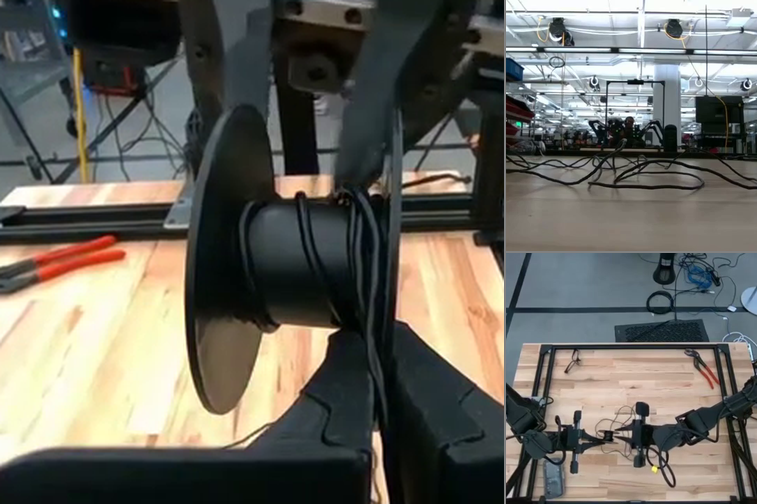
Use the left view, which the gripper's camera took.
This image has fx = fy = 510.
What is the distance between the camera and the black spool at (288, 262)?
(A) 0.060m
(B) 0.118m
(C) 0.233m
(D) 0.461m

(B)

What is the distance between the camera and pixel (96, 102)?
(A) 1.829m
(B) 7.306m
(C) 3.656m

(C)

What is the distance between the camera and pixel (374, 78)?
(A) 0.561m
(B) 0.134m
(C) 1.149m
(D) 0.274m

(B)

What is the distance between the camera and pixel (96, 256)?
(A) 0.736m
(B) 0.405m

(A)

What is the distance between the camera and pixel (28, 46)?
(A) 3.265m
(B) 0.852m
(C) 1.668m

(A)

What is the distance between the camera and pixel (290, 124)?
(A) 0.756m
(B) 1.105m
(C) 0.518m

(B)

